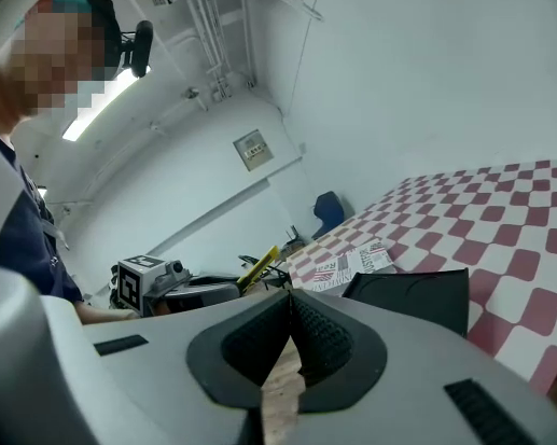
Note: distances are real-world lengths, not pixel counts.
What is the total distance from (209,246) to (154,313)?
2699 mm

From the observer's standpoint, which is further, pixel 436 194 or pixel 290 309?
pixel 436 194

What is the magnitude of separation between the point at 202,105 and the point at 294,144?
66.41 inches

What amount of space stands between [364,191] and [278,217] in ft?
4.825

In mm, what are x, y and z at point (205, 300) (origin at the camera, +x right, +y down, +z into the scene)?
(-96, 102, 197)

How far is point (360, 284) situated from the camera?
1.122ft

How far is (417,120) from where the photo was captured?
1.976 ft

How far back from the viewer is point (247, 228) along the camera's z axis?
268.1cm

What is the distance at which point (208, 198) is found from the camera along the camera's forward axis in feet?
8.357

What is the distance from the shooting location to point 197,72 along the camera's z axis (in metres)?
1.675

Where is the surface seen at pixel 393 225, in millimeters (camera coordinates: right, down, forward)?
(474, 20, 580)

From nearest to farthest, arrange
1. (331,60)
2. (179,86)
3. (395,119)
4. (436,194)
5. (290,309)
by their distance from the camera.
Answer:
(290,309) → (436,194) → (395,119) → (331,60) → (179,86)

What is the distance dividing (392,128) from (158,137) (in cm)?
336.0

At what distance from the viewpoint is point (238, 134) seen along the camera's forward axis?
2436mm

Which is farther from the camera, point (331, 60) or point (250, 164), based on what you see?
point (250, 164)

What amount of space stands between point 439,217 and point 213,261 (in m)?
2.915

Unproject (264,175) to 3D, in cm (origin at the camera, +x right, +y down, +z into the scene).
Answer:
(-23.3, -76.5, 256.4)

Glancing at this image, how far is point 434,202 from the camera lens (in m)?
0.504

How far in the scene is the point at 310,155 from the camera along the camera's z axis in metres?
2.331

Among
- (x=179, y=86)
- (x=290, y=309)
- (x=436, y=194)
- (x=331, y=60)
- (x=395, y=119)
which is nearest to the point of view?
(x=290, y=309)

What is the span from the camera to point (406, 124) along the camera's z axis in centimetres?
68.5

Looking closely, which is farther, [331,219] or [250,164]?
[250,164]

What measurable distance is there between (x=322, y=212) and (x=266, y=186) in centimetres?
102.0
